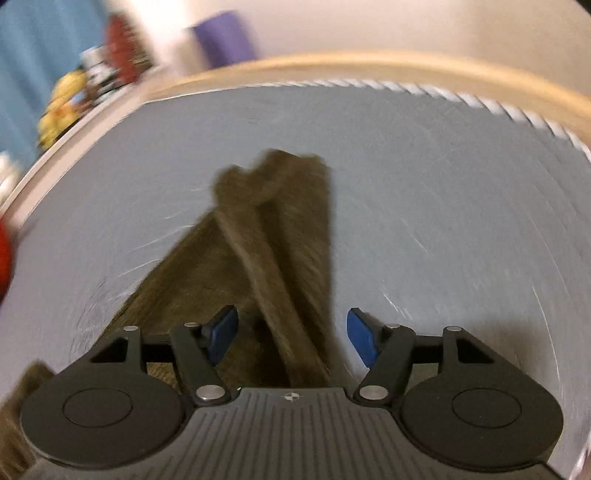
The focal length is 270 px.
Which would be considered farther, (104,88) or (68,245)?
(104,88)

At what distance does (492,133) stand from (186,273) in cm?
39.0

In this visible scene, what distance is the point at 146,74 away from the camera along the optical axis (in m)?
1.04

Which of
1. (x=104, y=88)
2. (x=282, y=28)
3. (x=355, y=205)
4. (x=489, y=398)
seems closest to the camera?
(x=489, y=398)

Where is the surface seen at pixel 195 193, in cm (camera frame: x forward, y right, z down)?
(38.0, -13.4, -7.8)

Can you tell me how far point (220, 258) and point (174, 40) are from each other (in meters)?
1.47

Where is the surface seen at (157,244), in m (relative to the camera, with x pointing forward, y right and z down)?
(0.336, -0.170, -0.004)

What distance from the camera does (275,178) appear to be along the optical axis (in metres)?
0.28

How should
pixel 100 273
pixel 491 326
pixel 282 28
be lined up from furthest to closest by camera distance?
1. pixel 282 28
2. pixel 100 273
3. pixel 491 326

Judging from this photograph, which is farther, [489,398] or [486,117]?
[486,117]

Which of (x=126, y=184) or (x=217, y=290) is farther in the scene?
(x=126, y=184)

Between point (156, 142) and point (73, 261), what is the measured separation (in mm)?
352

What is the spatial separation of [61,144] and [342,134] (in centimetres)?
128.0

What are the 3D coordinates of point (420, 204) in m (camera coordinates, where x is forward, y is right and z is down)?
(0.243, 0.125, -0.041)

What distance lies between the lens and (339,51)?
0.78m

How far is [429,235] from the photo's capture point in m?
0.22

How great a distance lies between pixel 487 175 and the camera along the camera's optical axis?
0.23 meters

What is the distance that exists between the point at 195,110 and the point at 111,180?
0.28 m

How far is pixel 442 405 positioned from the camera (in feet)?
0.16

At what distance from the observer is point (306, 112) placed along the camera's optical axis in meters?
0.42

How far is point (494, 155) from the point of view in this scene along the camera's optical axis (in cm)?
24.7

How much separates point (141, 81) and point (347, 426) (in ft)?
4.89

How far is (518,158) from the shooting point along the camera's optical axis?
23.3cm
